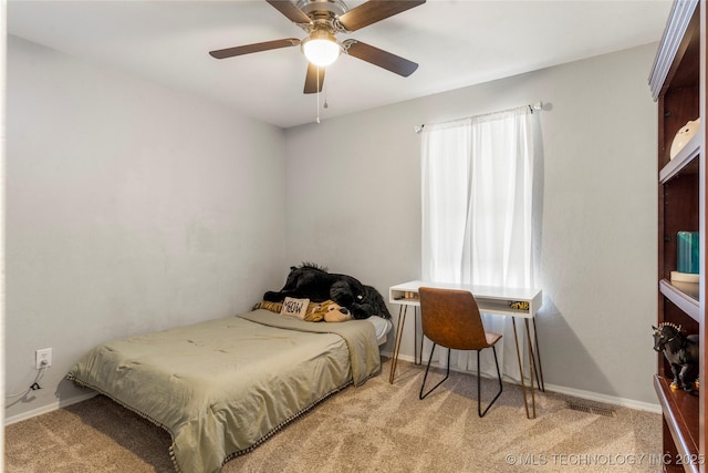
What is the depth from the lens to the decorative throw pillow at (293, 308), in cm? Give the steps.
Edges: (282, 303), (307, 309)
Real span across the line of sight ≈ 23.4 cm
Apparent span = √((307 − 282)² + (309 − 303)²) = 26 px
Focal length ≈ 370 px
Depth = focal length × real span / apparent span = 370 × 23.4 / 26 = 333.0 cm
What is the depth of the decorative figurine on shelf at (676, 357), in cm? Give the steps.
Edges: (674, 324), (676, 388)
Real span across the line of sight ≈ 22.8 cm
Apparent span = √((676 − 674)² + (388 − 324)²) = 64 px
Depth = focal length × real span / apparent span = 370 × 22.8 / 64 = 131.8 cm
